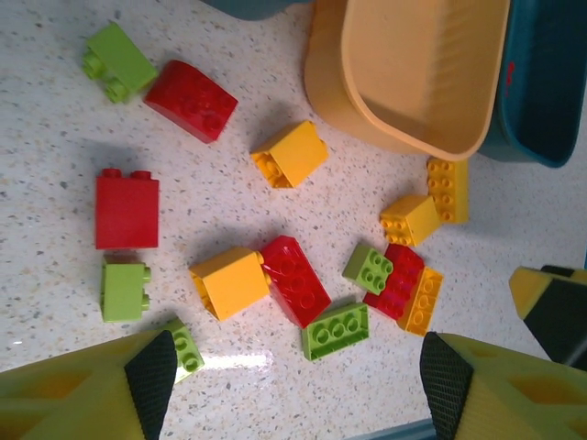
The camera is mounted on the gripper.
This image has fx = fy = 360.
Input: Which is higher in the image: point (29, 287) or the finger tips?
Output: point (29, 287)
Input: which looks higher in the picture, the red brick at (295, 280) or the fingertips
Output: the red brick at (295, 280)
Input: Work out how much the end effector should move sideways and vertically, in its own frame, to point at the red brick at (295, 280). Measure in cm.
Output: left by 0.2, down by 8.6
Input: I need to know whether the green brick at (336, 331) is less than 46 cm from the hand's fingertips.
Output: yes
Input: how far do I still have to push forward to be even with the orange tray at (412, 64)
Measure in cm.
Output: 29.8
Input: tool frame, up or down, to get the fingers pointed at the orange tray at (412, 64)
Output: up
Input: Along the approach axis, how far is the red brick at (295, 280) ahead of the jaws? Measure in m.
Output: 0.145
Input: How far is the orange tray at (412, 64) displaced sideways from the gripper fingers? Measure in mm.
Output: right by 105
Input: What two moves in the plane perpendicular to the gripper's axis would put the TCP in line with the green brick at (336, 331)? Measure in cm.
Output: right by 3.2, down by 15.0
